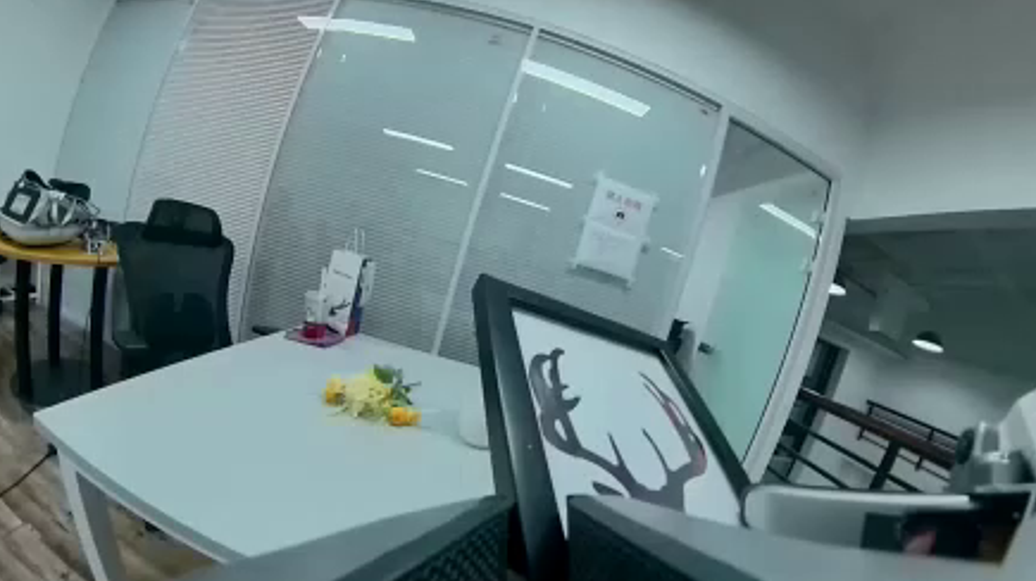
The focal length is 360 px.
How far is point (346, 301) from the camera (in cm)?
111.7
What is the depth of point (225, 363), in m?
0.668
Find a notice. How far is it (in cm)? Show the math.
Pixel: (608, 227)
Endpoints: (601, 273), (630, 187)
Apparent span = √((630 - 601)² + (273 - 187)²) = 91 px
Real span ≈ 46.9 cm
Distance from the camera = focal length · real span / apparent span = 360 · 46.9 / 91 = 185.5 cm
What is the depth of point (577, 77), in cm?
165.1
